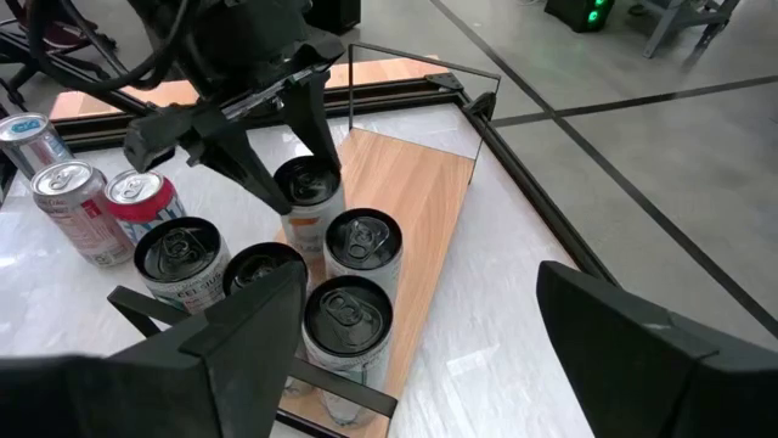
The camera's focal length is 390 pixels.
The left/right displacement of the silver can at <68, 183> relative to the tool tip is 33.8 cm left.
Moving straight along its axis, the tool tip reaches the level of the silver can at <68, 183> after 28.8 cm.
Along where the gripper points, the separation between its tips and the black-topped can at <182, 253> is 14.2 cm.
The lateral offset of the black-topped can at <182, 253> from the gripper fingertips is 14.9 cm left.
